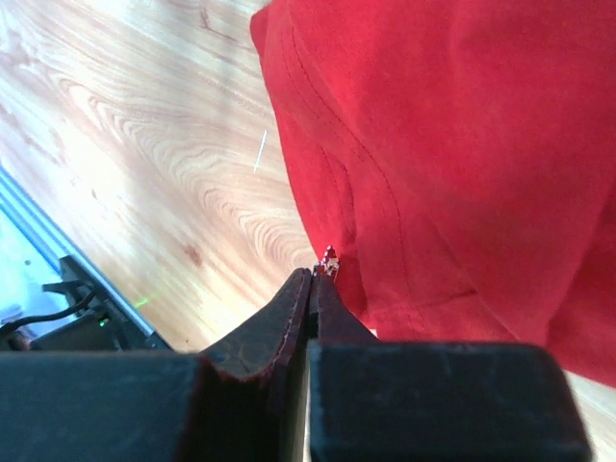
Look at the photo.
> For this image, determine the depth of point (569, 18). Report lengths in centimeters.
8.0
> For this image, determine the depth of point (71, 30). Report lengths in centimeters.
27.8
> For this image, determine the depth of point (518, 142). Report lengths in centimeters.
9.6
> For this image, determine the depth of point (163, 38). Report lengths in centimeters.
21.8
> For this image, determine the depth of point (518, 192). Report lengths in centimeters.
10.1
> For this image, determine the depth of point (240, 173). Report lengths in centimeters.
21.4
